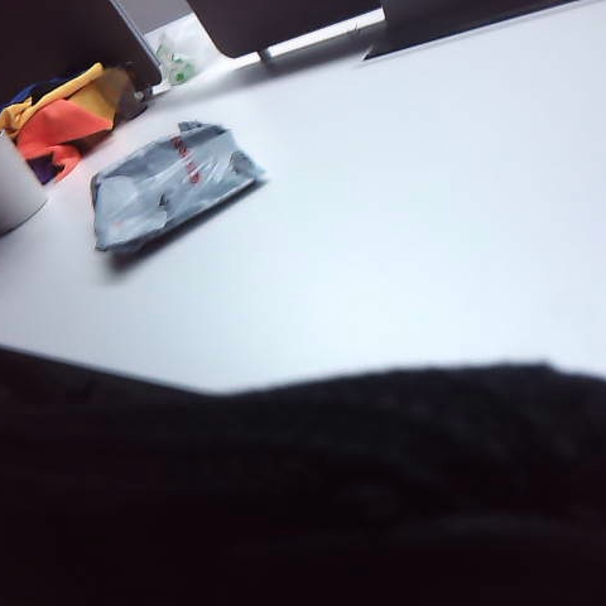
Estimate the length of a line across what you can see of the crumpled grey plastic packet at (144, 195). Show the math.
Real size ~ 21.5 cm
Edges: (93, 224), (236, 144)
Size in pixels = sqrt((236 - 93)**2 + (224 - 144)**2) = 164 px
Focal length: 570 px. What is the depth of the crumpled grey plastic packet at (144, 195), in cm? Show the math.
Depth = focal length * real size / size in pixels = 570 * 21.5 / 164 = 74.7 cm
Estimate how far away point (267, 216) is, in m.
0.634
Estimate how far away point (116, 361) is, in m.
0.558
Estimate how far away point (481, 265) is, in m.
0.417
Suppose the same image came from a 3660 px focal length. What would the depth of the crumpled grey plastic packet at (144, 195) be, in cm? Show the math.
Depth = focal length * real size / size in pixels = 3660 * 21.5 / 164 = 479.8 cm
